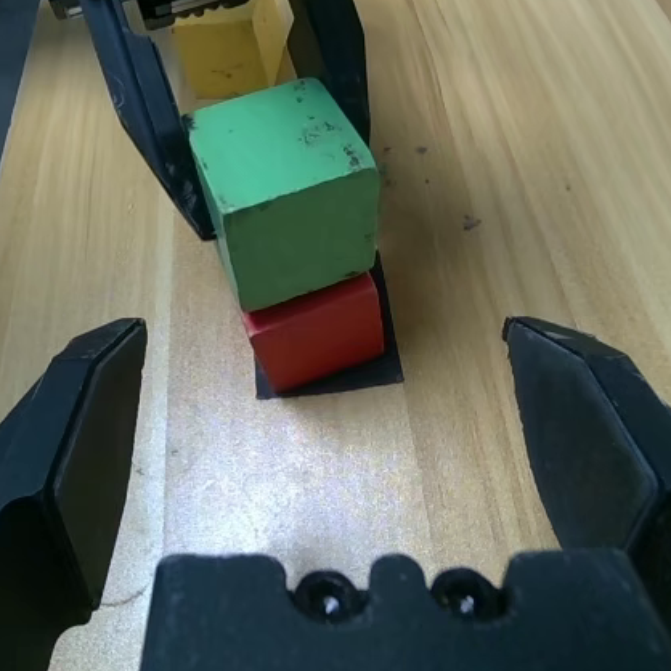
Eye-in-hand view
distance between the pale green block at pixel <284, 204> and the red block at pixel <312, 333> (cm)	5
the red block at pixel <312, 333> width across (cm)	4
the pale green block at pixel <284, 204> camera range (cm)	15
